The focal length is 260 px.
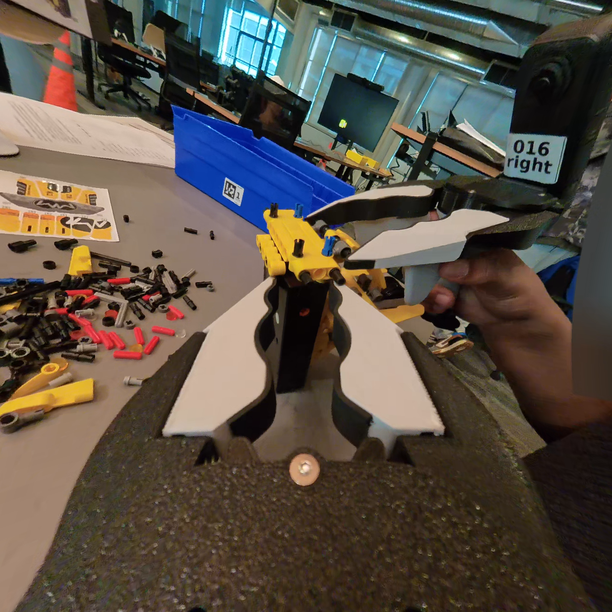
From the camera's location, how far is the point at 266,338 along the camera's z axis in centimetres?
10.2

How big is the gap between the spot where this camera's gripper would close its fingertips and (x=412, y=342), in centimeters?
7.8

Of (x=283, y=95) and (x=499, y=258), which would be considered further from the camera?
(x=283, y=95)

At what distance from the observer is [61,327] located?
0.169m

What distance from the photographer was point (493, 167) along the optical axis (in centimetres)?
121.6

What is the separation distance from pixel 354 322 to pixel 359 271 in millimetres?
93

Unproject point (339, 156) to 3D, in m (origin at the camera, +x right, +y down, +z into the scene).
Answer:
(0.489, -2.159, 3.696)

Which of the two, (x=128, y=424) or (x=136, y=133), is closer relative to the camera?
(x=128, y=424)

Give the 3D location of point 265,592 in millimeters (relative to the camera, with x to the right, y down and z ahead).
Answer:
(-6, 42, 38)

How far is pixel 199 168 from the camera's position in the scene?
1.437 feet

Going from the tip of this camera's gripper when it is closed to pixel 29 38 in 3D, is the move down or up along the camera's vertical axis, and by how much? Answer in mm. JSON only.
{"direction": "up", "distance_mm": 258}

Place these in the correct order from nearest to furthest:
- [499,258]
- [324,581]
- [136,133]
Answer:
[324,581], [499,258], [136,133]

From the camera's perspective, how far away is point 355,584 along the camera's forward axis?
3.9 centimetres

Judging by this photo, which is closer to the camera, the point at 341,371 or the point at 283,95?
the point at 341,371

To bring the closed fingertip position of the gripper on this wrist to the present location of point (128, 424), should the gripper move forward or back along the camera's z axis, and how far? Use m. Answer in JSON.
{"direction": "back", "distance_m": 0.089}

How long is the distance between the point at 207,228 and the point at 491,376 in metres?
2.286

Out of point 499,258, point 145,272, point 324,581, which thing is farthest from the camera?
point 145,272

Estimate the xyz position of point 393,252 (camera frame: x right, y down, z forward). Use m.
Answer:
(0.046, -0.028, 0.135)

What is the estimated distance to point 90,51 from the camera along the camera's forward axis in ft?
9.857

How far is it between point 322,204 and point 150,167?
1.069 feet

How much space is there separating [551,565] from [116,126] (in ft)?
2.569

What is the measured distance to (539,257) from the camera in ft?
6.913

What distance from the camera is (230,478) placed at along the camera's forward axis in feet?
0.165

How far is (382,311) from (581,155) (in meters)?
0.154

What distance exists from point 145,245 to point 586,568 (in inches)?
16.18

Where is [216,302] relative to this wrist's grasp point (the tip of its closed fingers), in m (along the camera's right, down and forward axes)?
(-0.088, 0.011, 0.102)

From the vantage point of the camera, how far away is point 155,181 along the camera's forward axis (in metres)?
0.414
